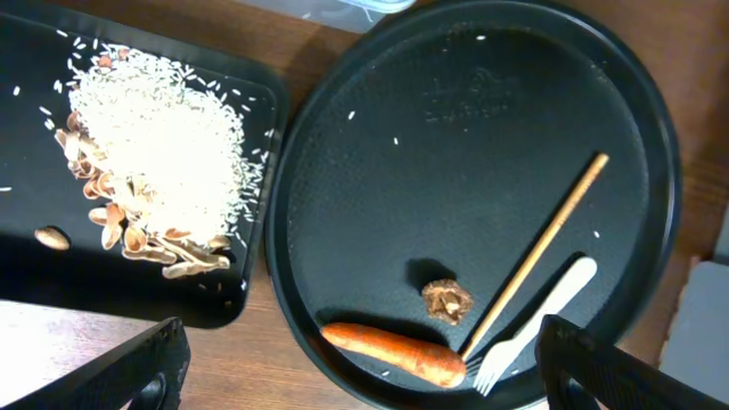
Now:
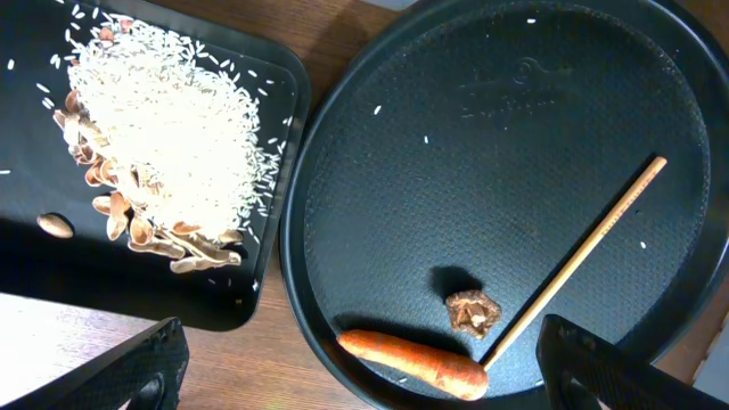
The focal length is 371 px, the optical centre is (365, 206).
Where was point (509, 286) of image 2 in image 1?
[479, 277]
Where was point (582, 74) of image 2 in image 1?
[527, 83]
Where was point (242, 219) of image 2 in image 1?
[229, 224]
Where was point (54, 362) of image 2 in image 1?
[47, 374]
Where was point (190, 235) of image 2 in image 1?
[182, 240]
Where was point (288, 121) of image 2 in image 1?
[270, 133]
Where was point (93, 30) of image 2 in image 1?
[93, 58]
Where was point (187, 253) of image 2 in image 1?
[178, 259]
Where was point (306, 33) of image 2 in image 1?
[283, 55]
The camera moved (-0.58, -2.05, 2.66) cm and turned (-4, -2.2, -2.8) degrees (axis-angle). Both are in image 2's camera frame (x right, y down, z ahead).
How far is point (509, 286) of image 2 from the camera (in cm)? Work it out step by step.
Same point in image 1: (479, 277)
Lens distortion: small
Corrected for the turn = (479, 277) rotated by (4, 2.2, 2.8) degrees = (490, 257)
Shift in y = 257 - 286 = -29 px
Pixels from centre = 257 - 206 = 51 px
Depth = (focal length * move down - pixels from centre * move ahead) / shift = (371 * (-2.05) - 51 * 2.66) / (-29) = (-760.55 - 135.66) / (-29) = -896.21 / (-29) = 30.9 cm
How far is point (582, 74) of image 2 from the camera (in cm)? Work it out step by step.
Same point in image 1: (527, 83)
Lens distortion: small
Corrected for the turn = (527, 83) rotated by (4, 2.2, 2.8) degrees = (555, 60)
Shift in x = 555 - 582 = -27 px
Pixels from centre = 555 - 365 = 190 px
Depth = (focal length * move right - pixels from centre * move ahead) / shift = (371 * (-0.58) - 190 * 2.66) / (-27) = (-215.18 - 505.4) / (-27) = -720.58 / (-27) = 26.7 cm
